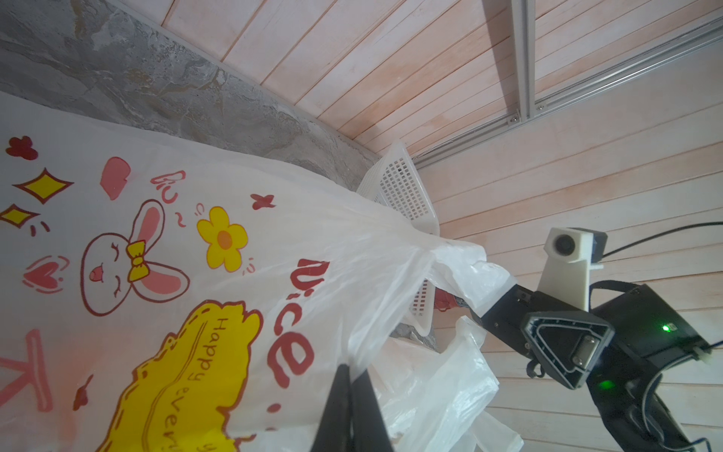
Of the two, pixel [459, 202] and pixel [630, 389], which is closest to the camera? pixel [630, 389]
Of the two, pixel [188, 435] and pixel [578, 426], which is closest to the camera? pixel [188, 435]
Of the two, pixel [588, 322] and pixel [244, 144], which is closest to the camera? pixel [588, 322]
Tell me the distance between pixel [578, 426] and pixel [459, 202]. approximately 23.7 in
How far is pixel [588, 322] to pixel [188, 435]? approximately 11.4 in
